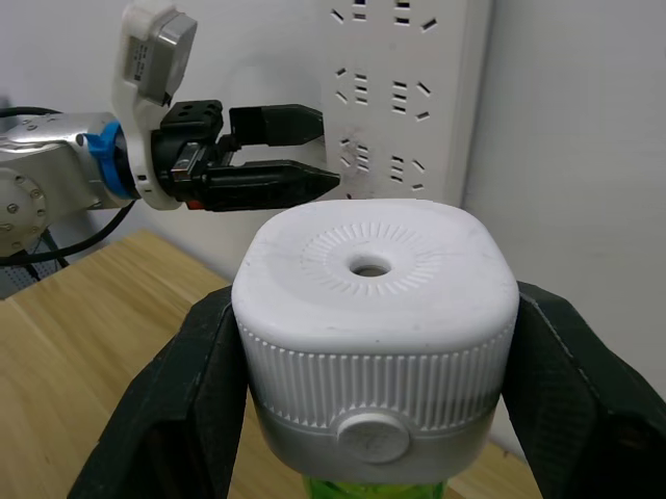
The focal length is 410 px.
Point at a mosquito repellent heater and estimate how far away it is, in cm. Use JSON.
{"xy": [375, 338], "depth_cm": 6.5}
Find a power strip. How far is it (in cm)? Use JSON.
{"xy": [405, 94], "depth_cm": 20.9}
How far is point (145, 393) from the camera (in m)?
0.06
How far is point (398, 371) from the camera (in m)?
0.07
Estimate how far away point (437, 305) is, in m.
0.07
